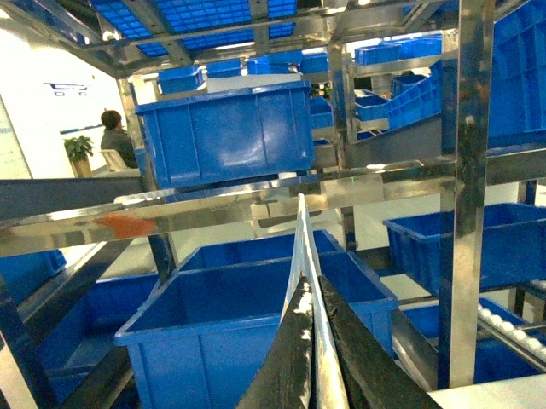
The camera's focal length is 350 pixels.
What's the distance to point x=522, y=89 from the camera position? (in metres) Estimated at 0.443 metres.
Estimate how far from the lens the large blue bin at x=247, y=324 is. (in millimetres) 542 millimetres or so.
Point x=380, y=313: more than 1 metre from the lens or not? no
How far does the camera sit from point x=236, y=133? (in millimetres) I'd say 677 millimetres.
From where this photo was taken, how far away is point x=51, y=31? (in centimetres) Roughly 70.7 centimetres from the viewpoint.
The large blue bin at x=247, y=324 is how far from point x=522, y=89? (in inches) Estimated: 20.0 inches.
